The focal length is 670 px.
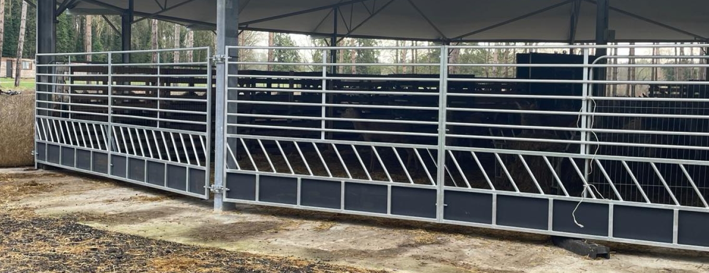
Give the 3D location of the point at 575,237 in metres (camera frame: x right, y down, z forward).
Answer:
(2.02, 0.92, 6.22)

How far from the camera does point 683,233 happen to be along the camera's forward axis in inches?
229

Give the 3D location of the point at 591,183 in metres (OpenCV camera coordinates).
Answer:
(2.22, 0.44, 6.36)

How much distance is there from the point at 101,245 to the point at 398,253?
271 cm

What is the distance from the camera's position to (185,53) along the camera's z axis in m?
39.5

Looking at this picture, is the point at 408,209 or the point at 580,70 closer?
the point at 408,209

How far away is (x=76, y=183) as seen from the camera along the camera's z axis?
9722 mm

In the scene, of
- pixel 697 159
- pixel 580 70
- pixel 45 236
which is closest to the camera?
pixel 45 236

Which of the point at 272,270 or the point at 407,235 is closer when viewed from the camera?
the point at 272,270

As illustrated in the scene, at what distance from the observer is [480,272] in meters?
5.45

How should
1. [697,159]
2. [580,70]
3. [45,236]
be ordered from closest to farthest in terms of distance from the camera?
[45,236]
[697,159]
[580,70]

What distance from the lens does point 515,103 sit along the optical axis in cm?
1012

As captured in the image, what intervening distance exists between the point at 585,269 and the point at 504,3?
42.9ft

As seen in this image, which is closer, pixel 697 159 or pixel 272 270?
pixel 272 270

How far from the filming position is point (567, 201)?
6.21 meters

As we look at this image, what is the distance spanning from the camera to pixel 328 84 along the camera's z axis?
14446 millimetres

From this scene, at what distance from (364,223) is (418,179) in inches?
124

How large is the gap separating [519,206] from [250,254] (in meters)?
2.54

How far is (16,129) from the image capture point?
36.3 ft

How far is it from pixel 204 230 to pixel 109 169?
3222 mm

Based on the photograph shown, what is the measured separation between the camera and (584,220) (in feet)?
20.2

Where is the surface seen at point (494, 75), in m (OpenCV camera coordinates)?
(5.70, -2.50, 27.45)

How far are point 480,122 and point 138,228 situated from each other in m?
5.94
